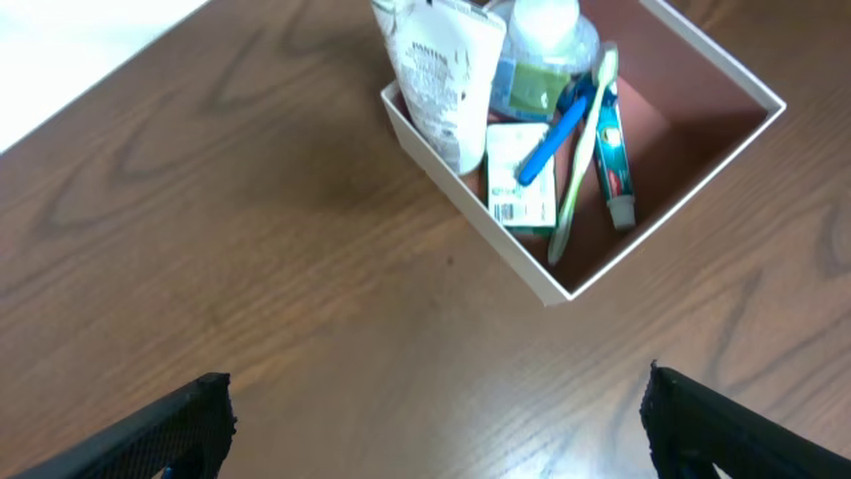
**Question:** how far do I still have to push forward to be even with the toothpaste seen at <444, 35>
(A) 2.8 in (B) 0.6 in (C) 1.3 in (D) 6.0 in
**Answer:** (D)

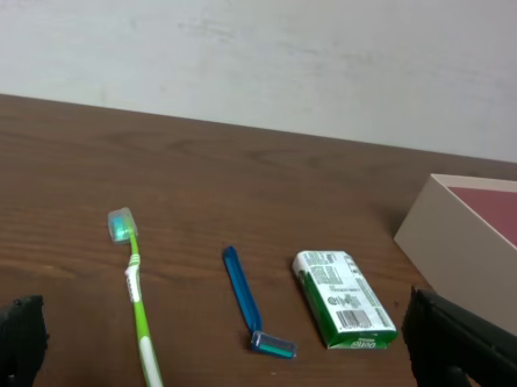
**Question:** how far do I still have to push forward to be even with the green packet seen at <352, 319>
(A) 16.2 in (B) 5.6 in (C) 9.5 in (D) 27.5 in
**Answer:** (B)

